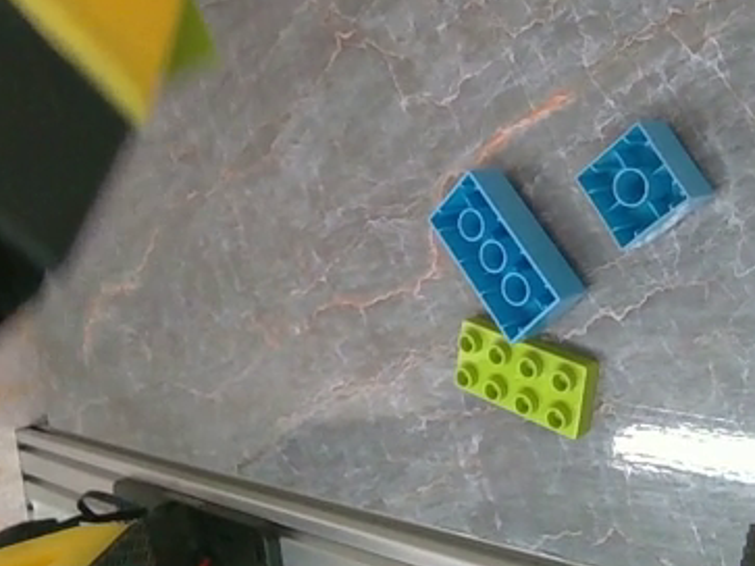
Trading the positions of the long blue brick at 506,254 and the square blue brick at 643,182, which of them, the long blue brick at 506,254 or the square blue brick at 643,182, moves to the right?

the long blue brick

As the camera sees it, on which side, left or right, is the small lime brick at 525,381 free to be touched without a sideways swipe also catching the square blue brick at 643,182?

left

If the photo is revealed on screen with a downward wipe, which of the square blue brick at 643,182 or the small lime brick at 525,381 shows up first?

the square blue brick

